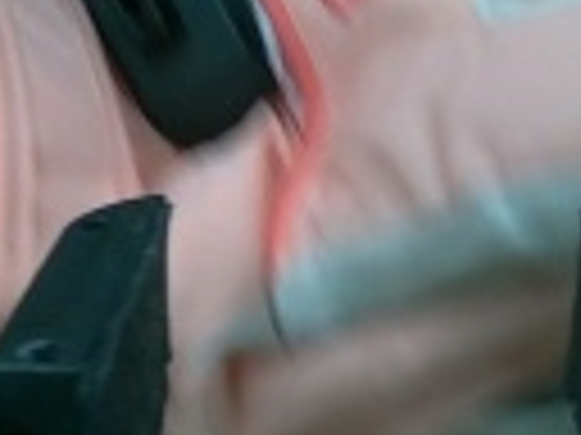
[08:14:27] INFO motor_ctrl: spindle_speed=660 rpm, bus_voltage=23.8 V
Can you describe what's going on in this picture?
This is a blurry close-up of soft, folded material, mostly pale pink with a greyish-green band and a bright coral-red strip. Dark gripper parts reach in from the left and the top, close to the material.
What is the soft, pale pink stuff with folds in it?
It looks like crumpled pink fabric, perhaps a garment or a cloth.
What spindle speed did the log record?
660 rpm
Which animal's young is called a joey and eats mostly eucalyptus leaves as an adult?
The koala
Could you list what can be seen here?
Pink folded fabric, a coral-red strip, a greyish-green band, dark gripper parts
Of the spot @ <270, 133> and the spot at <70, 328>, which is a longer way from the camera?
spot @ <270, 133>
